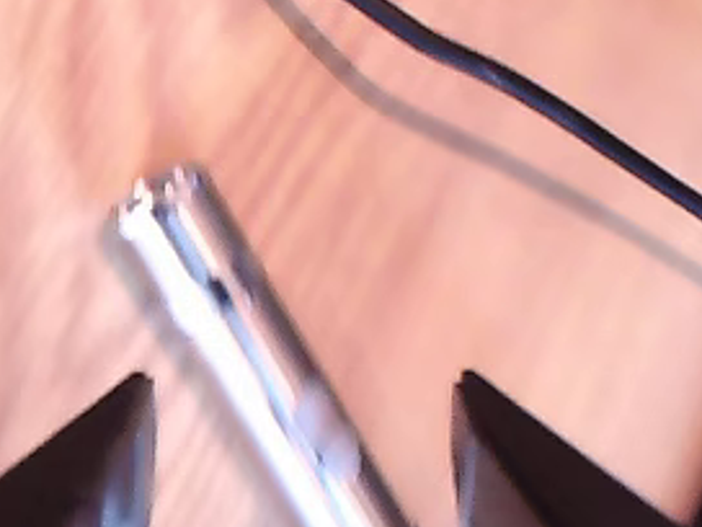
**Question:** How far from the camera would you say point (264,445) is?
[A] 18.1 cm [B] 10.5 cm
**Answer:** [A] 18.1 cm

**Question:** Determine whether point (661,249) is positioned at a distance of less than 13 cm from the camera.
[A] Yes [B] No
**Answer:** [B] No

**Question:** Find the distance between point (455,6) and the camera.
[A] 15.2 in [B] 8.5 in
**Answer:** [B] 8.5 in

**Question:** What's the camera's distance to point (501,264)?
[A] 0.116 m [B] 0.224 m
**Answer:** [B] 0.224 m

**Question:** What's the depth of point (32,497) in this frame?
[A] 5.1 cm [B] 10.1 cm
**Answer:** [B] 10.1 cm

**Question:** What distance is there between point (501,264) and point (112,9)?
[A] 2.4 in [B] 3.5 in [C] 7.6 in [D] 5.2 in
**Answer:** [B] 3.5 in

